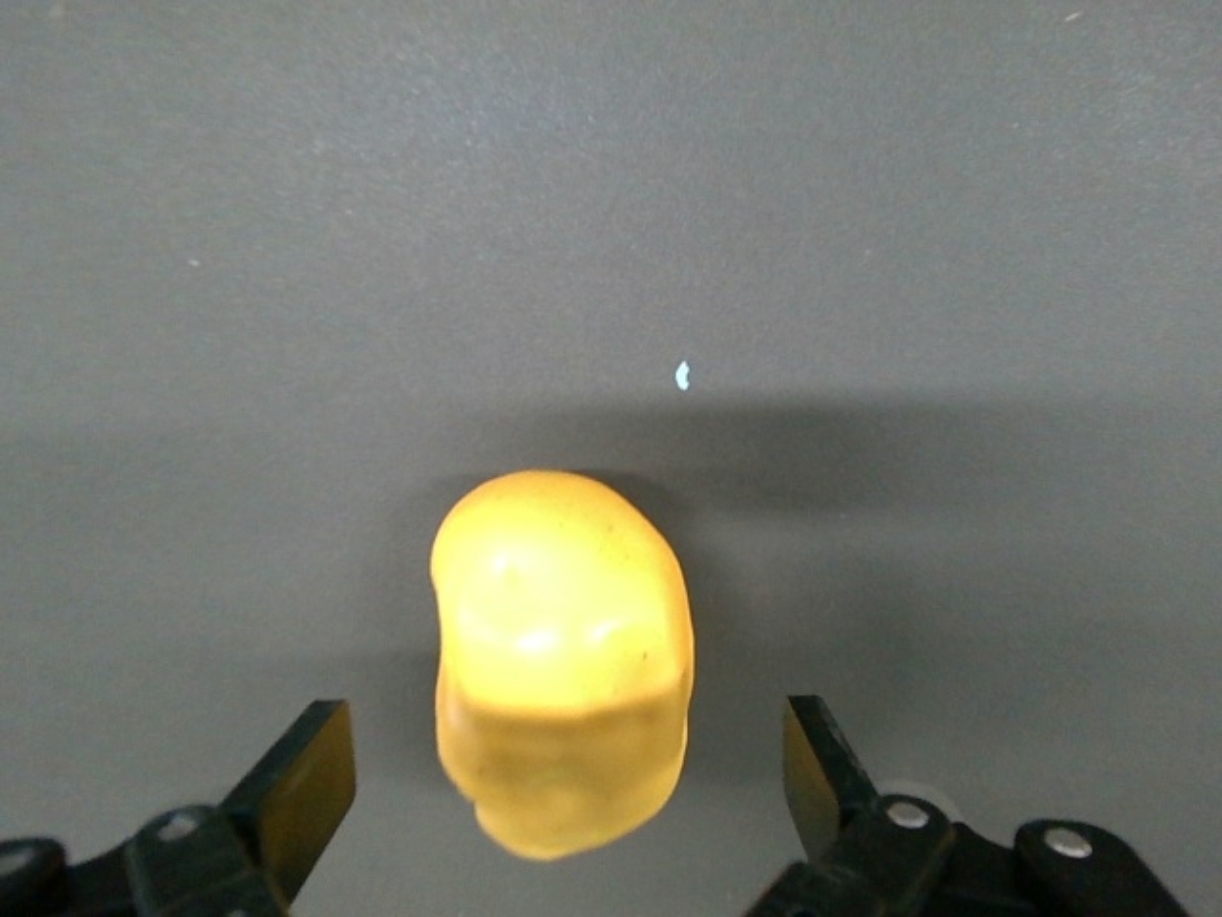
<question>Does the lumpy yellow potato surpass 2.6 cm in width? Yes or no?</question>
<answer>Yes</answer>
<question>The lumpy yellow potato length?</question>
<answer>About 8.6 cm</answer>
<question>Looking at this photo, what's the depth of the lumpy yellow potato?</question>
<answer>About 15.3 cm</answer>
